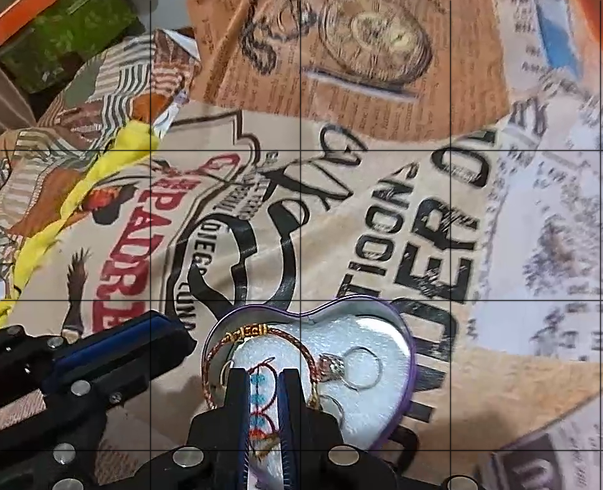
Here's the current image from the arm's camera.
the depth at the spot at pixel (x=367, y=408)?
15.6 centimeters
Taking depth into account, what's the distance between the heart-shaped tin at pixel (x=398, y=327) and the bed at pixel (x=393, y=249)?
5.9 centimeters
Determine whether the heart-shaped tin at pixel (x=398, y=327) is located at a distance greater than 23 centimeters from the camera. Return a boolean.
false
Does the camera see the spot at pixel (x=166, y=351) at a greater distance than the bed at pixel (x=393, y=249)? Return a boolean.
false
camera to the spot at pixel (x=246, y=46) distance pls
38.1 centimeters
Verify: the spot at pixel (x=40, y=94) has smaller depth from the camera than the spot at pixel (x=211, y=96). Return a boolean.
false
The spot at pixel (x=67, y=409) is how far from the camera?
9.5 centimeters
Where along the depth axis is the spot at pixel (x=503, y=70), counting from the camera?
36.7 centimeters
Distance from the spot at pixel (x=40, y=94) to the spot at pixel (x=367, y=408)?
176.6 centimeters
